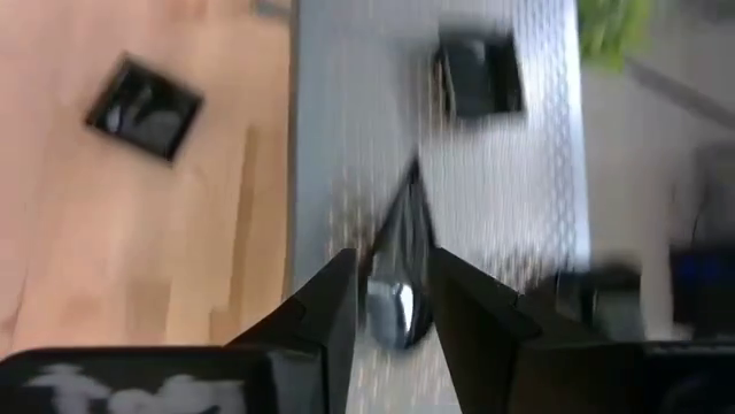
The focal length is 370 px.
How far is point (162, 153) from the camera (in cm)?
28.4
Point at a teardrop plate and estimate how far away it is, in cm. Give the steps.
Location: (397, 259)
Edge pixels: (395, 351), (400, 184)
Apparent size = sqrt((400 - 395)**2 + (351 - 184)**2) = 167 px
Actual size ~ 8.5 cm
Depth = focal length * actual size / apparent size = 370 * 8.5 / 167 = 18.8 cm
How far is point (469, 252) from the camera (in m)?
0.223
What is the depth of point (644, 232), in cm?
203.3
